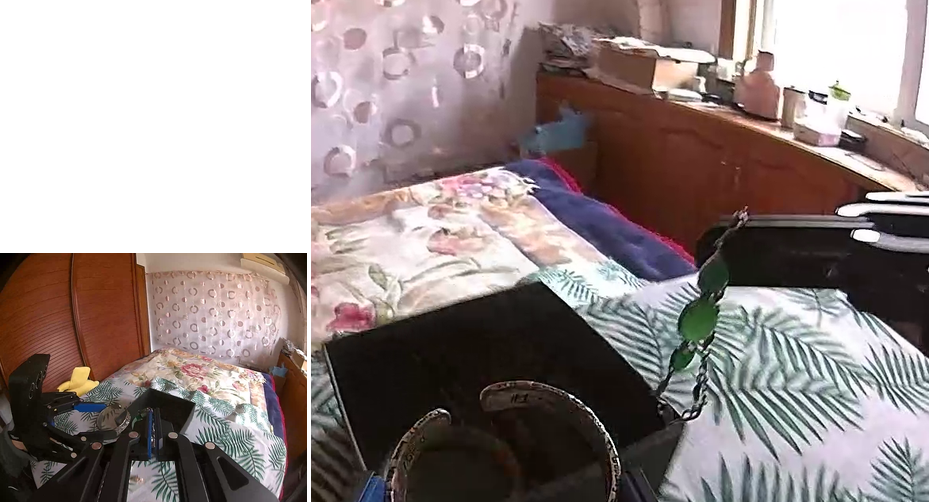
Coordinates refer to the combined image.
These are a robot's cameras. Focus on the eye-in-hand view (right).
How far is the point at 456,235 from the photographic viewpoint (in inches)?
42.22

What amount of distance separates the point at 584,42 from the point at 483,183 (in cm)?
99.5

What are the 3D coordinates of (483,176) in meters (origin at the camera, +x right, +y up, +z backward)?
(-0.396, 0.233, -1.415)

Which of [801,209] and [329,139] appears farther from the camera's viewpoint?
[329,139]

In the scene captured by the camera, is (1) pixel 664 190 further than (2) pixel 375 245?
Yes

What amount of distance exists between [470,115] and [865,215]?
6.797 feet

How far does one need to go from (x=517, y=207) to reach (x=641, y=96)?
76.2cm

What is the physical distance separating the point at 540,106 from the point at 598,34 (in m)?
0.45

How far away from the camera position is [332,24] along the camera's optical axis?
1.50 meters

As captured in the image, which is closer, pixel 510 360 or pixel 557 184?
pixel 510 360

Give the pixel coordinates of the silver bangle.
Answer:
(502, 487)

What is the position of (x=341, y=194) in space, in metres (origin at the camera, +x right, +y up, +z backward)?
(-1.118, 0.278, -1.778)

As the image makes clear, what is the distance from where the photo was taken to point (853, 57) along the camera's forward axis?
5.211 ft

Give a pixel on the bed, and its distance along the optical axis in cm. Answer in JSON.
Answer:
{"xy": [822, 452], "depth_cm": 26.3}

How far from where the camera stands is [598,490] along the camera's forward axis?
6.59 inches

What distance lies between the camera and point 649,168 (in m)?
1.79

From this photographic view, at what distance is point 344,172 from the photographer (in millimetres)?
1759

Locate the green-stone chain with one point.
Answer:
(698, 325)

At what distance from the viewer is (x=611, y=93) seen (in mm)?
1855

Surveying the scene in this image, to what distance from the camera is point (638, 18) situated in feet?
6.50
